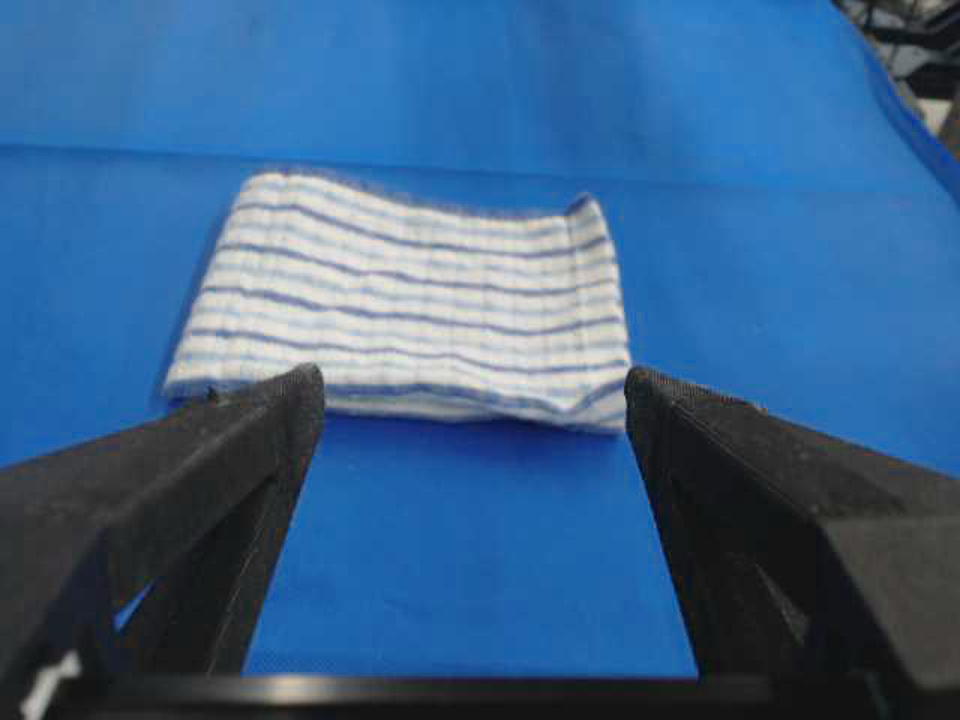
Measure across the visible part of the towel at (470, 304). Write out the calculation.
Physical span ≈ 18.4 cm
Edge pixels: (200, 281), (624, 318)
Apparent span = √((624 − 200)² + (318 − 281)²) = 426 px
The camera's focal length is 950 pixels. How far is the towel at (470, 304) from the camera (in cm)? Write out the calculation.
Depth = focal length × physical span ÷ apparent span = 950 × 18.4 ÷ 426 = 41.0 cm
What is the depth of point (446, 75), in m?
0.60
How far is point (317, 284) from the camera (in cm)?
41.9
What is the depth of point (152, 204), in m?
0.47
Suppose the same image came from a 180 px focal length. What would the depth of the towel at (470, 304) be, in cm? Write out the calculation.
Depth = focal length × physical span ÷ apparent span = 180 × 18.4 ÷ 426 = 7.8 cm
